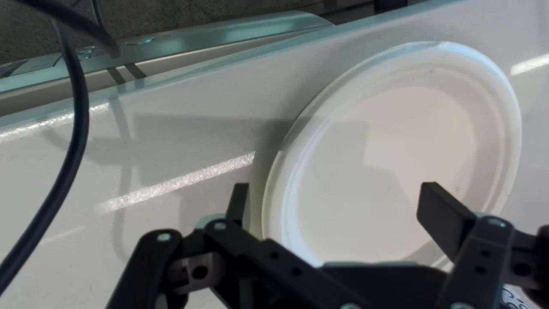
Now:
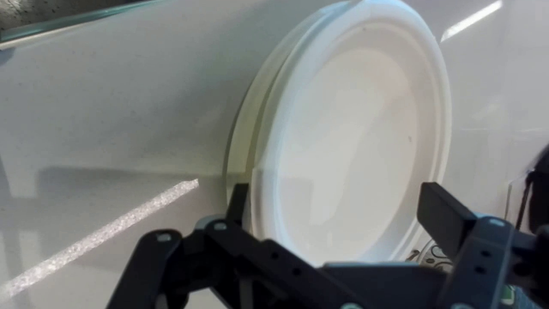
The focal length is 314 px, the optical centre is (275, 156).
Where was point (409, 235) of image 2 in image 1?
hidden
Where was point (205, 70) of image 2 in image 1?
[310, 102]
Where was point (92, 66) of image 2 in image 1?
[229, 91]
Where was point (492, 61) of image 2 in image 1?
out of view
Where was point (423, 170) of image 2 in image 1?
hidden
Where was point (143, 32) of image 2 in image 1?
[271, 69]
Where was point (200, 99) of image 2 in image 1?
[301, 124]
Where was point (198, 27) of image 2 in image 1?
[314, 67]
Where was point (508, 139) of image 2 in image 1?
out of view
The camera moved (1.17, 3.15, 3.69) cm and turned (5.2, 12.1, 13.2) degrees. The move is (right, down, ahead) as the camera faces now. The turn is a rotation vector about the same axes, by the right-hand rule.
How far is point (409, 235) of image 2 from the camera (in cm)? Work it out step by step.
In image 1: hidden, so can't triangulate
Depth by eye ≈ 28.5 cm
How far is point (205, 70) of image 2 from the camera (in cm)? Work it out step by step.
In image 1: (310, 102)
Lens distortion: small
With the camera's turn undone = (310, 102) rotated by (-5.2, -12.1, -13.2) degrees = (234, 132)
Shift in y = 132 - 70 = 62 px
Pixels from centre = 132 - 156 = -24 px
Depth = (focal length × move down - pixels from centre × move ahead) / shift = (314 × 3.15 - (-24) × 3.69) / 62 = (989.1 - (-88.56)) / 62 = 1077.66 / 62 = 17.4 cm
